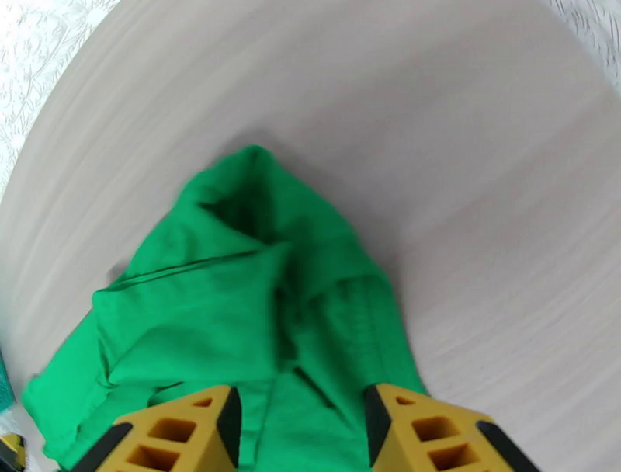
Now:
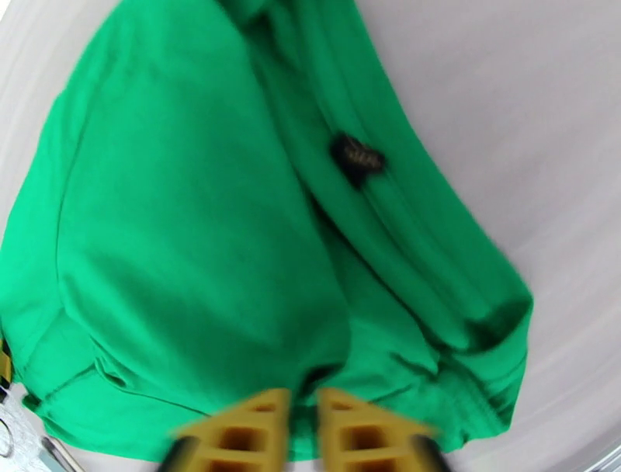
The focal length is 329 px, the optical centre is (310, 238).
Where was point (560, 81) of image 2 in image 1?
[530, 349]
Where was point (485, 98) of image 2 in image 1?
[466, 371]
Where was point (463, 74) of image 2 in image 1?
[454, 356]
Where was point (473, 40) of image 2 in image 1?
[469, 329]
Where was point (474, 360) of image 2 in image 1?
out of view
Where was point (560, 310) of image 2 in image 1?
out of view
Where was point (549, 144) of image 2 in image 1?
[507, 393]
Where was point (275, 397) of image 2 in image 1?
on the gripper
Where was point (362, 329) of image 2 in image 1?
out of view
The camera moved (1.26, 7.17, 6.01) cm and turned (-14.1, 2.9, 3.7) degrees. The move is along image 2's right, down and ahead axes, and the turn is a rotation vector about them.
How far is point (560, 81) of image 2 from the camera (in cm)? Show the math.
Same point in image 1: (530, 349)
Lens distortion: too large to triangulate
Depth by eye ≈ 7.8 cm
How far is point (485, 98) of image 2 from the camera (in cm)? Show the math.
Same point in image 1: (466, 371)
Lens distortion: too large to triangulate
Depth by eye ≈ 9.0 cm
